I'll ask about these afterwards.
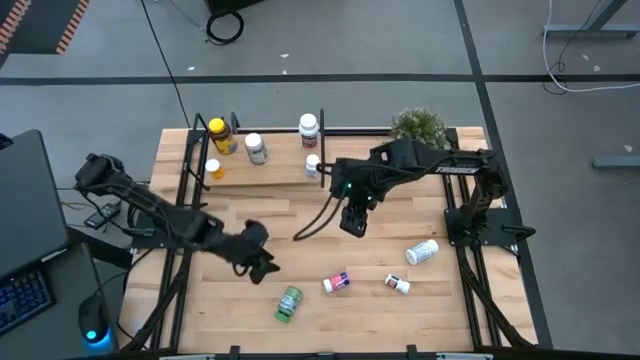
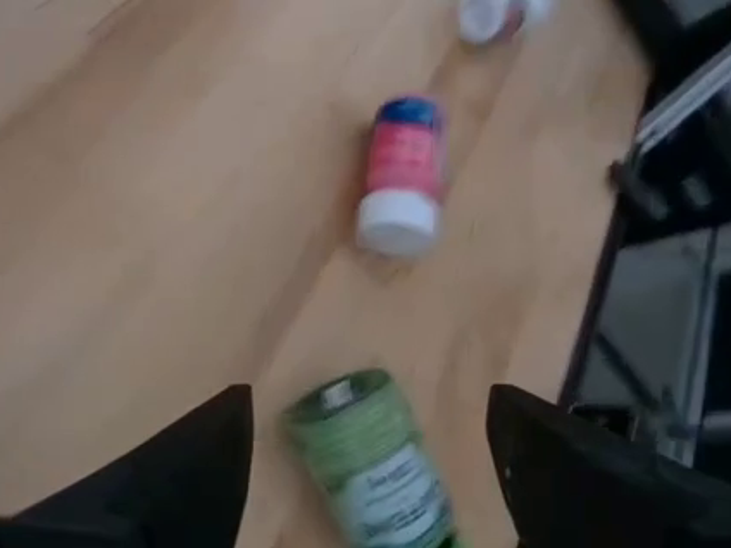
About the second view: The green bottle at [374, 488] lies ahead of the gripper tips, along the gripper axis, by 8.8 cm.
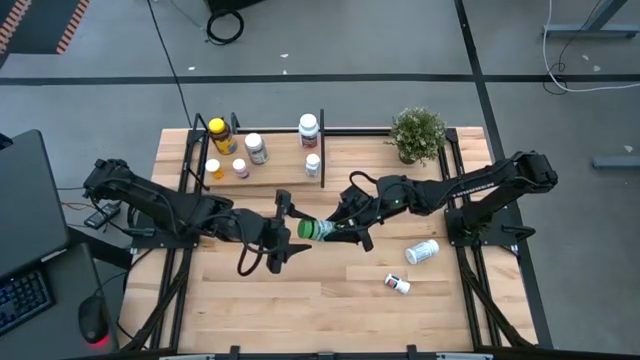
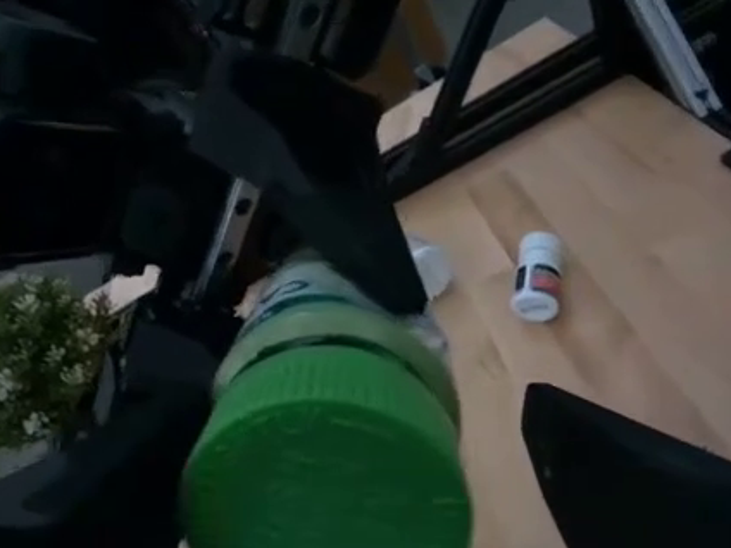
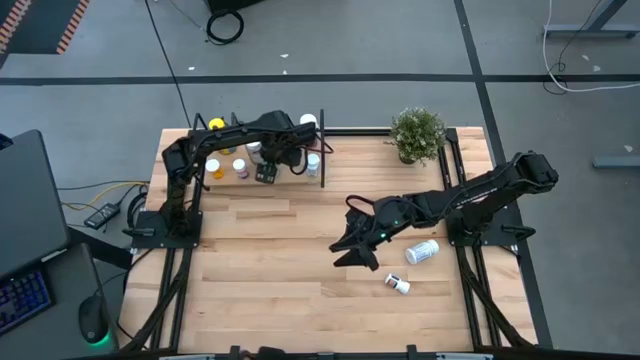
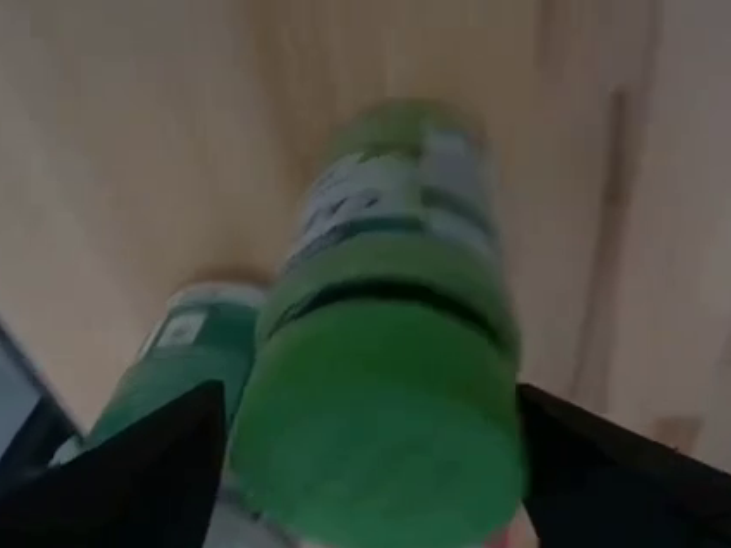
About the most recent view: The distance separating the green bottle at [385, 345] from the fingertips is 3.6 cm.
